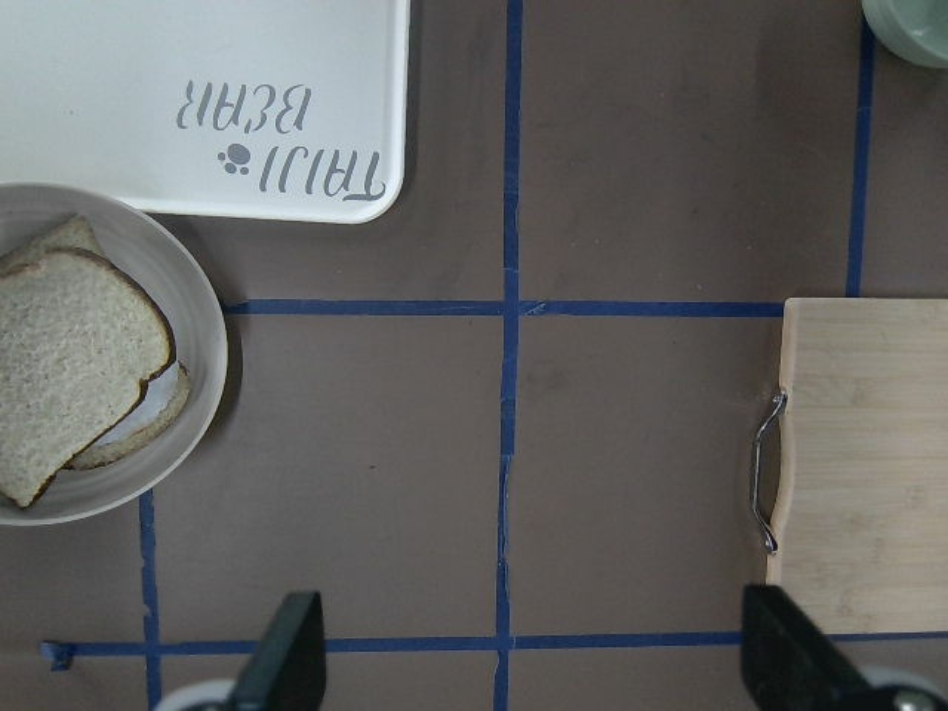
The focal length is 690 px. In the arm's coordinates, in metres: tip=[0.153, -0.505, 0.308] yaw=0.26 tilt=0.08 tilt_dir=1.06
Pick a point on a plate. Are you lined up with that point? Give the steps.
Plate: pixel (139, 245)
Going straight down, the gripper lands at: (471, 416)
Error right in the image ≈ -0.211 m
Error up in the image ≈ 0.120 m
Image right, in the arm's axes = (cos(yaw), sin(yaw)) = (cos(0.26), sin(0.26)) = (0.966, 0.257)
Image up, in the arm's axes = (-sin(yaw), cos(yaw)) = (-0.257, 0.966)
Move = error right × image right + error up × image up = -0.211 × (0.966, 0.257) + 0.120 × (-0.257, 0.966) = (-0.235, 0.062) m
New position = tip + move = (0.153, -0.505) + (-0.235, 0.062) = (-0.082, -0.443) m
Length of the move = √((-0.235)² + 0.062²) = 0.243 m
Lined up (within 0.02 m)? 0.243 ≥ 0.02, so no
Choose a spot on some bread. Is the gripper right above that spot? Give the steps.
Bread: pixel (83, 334)
Going straight down, the gripper lands at: (471, 416)
Error right in the image ≈ -0.247 m
Error up in the image ≈ 0.064 m
Image right, in the arm's axes = (cos(yaw), sin(yaw)) = (cos(0.26), sin(0.26)) = (0.966, 0.257)
Image up, in the arm's axes = (-sin(yaw), cos(yaw)) = (-0.257, 0.966)
Move = error right × image right + error up × image up = -0.247 × (0.966, 0.257) + 0.064 × (-0.257, 0.966) = (-0.255, -0.002) m
New position = tip + move = (0.153, -0.505) + (-0.255, -0.002) = (-0.102, -0.507) m
Length of the move = √((-0.255)² + (-0.002)²) = 0.255 m
Lined up (within 0.02 m)? 0.255 ≥ 0.02, so no
